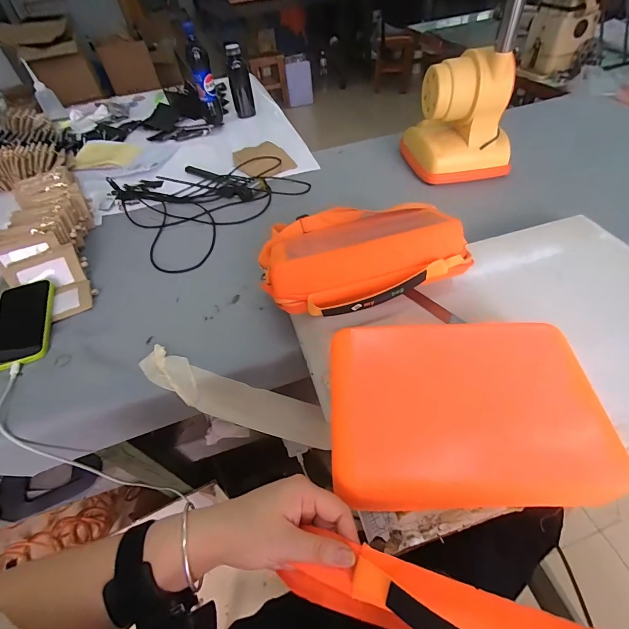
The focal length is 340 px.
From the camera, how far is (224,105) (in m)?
1.17

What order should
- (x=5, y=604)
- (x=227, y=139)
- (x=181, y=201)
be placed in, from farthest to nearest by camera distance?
(x=227, y=139), (x=181, y=201), (x=5, y=604)

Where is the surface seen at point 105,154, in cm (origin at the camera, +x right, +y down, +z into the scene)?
(-59.2, -45.1, 96.1)

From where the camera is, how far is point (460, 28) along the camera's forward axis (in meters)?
1.83

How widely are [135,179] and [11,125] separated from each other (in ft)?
1.99

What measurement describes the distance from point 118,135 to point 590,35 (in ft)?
5.18

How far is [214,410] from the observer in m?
0.47

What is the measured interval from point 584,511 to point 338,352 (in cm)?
115.5

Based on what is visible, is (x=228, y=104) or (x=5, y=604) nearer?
(x=5, y=604)

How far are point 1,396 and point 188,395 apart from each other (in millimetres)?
260

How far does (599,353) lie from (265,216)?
0.64 metres

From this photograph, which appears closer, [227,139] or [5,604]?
[5,604]

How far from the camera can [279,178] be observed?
81.3 centimetres

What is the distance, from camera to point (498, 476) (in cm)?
32.8

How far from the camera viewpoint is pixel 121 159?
3.036 ft

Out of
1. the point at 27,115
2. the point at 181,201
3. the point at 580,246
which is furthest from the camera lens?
the point at 27,115

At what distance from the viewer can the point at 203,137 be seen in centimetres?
101.6

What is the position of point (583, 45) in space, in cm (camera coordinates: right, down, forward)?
(91.6, -91.6, 115.9)

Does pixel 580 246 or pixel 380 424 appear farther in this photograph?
pixel 580 246

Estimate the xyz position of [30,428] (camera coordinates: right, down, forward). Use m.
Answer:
(-0.370, 0.149, 0.443)

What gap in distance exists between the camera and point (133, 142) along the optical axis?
3.347 feet

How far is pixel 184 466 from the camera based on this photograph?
2.603 ft

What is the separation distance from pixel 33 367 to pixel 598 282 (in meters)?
0.88
